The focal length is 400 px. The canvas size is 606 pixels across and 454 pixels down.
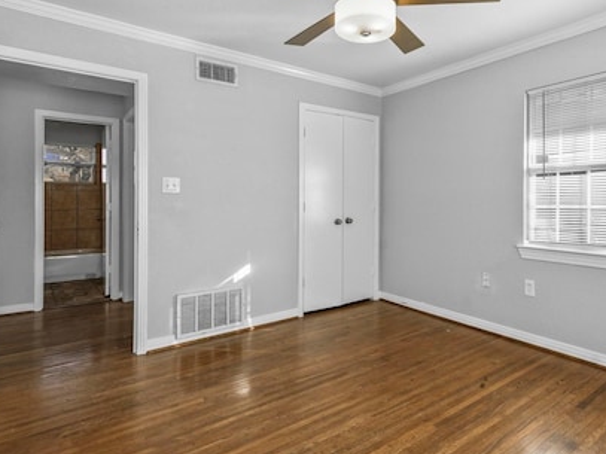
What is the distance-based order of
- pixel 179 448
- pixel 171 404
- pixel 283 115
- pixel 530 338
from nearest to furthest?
pixel 179 448 < pixel 171 404 < pixel 530 338 < pixel 283 115

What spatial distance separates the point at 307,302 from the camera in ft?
14.3

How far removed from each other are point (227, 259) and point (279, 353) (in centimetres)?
102

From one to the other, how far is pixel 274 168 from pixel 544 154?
2460 mm

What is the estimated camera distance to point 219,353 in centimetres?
341

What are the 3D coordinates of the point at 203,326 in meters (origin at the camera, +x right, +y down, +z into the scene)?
(-0.83, 0.86, 3.74)

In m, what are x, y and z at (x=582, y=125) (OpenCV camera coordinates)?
(2.14, -0.77, 2.78)

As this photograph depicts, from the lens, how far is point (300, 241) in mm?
4251

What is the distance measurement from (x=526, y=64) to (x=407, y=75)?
1.29m

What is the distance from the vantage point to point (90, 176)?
7454 millimetres

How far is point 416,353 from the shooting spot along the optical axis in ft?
10.4

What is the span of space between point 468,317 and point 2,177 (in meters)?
4.97

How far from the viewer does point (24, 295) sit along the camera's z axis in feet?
15.8

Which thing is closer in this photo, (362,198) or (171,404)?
(171,404)

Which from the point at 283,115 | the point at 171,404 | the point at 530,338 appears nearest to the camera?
the point at 171,404

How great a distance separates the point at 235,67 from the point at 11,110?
261 cm

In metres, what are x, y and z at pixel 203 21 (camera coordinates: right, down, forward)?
(-0.73, -1.56, 3.13)

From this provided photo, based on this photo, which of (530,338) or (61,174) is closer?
(530,338)

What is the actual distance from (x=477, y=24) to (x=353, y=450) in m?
2.94

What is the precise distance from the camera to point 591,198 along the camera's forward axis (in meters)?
2.75

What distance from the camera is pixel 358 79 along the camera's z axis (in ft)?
14.4

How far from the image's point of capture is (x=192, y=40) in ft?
11.6
